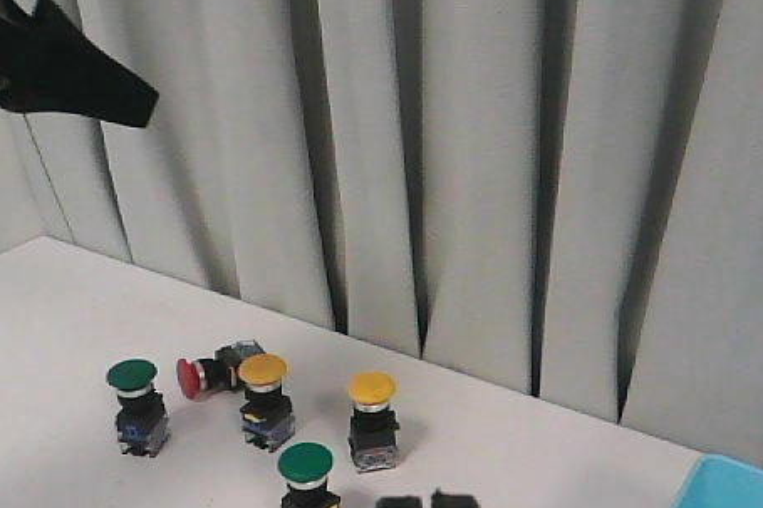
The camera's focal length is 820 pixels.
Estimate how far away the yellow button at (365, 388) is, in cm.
64.6
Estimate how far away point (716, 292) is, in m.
0.61
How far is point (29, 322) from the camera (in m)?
0.87
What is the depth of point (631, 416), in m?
0.72
